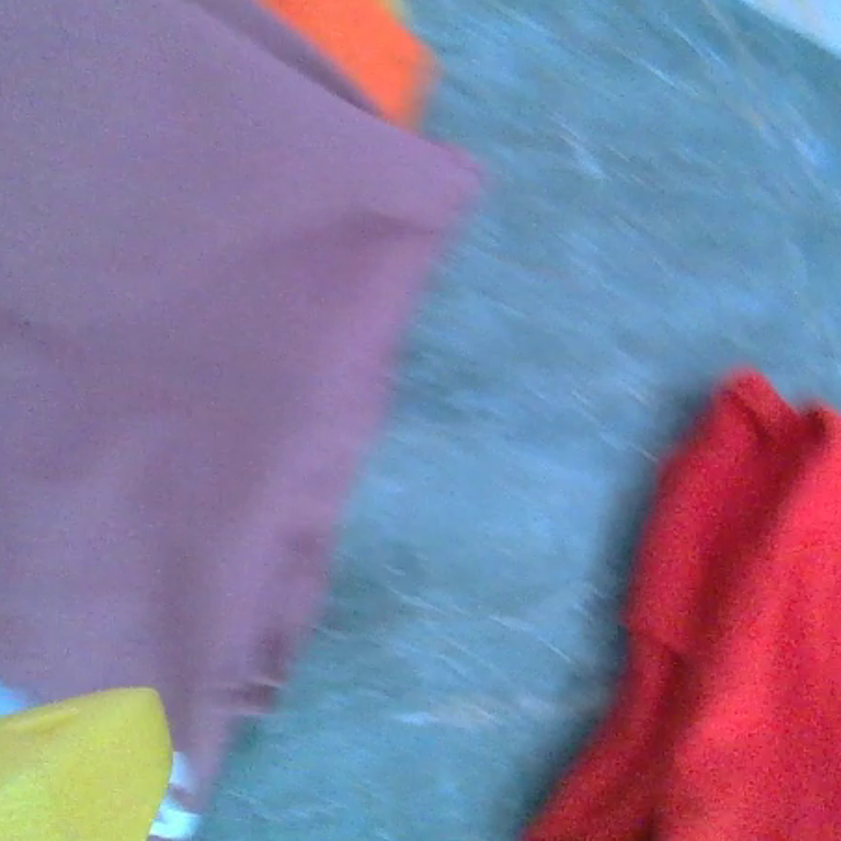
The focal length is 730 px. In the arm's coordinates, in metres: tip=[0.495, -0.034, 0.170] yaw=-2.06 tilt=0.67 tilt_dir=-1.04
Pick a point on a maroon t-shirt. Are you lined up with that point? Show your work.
Maroon t-shirt: pixel (136, 358)
Spot straight below the gripper: (347, 590)
Error right in the picture ≈ -0.060 m
Error up in the picture ≈ 0.063 m
Picture right, in the arm's axes = (cos(yaw), sin(yaw)) = (cos(-2.06), sin(-2.06)) = (-0.470, -0.883)
Picture up, in the arm's axes = (-sin(yaw), cos(yaw)) = (0.883, -0.470)
Move = error right · picture right + error up · picture up = -0.060 · (-0.470, -0.883) + 0.063 · (0.883, -0.470) = (0.084, 0.023) m
Target = tip + move = (0.495, -0.034) + (0.084, 0.023) = (0.579, -0.011) m
Length of the move = √(0.084² + 0.023²) = 0.087 m
Lined up (within 0.02 m)? 0.087 ≥ 0.02, so no
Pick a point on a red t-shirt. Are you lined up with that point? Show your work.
Red t-shirt: pixel (804, 637)
Spot straight below the gripper: (347, 590)
Error right in the picture ≈ 0.144 m
Error up in the picture ≈ -0.019 m
Picture right, in the arm's axes = (cos(yaw), sin(yaw)) = (cos(-2.06), sin(-2.06)) = (-0.470, -0.883)
Picture up, in the arm's axes = (-sin(yaw), cos(yaw)) = (0.883, -0.470)
Move = error right · picture right + error up · picture up = 0.144 · (-0.470, -0.883) + (-0.019) · (0.883, -0.470) = (-0.084, -0.118) m
Target = tip + move = (0.495, -0.034) + (-0.084, -0.118) = (0.411, -0.152) m
Length of the move = √((-0.084)² + (-0.118)²) = 0.145 m
Lined up (within 0.02 m)? 0.145 ≥ 0.02, so no
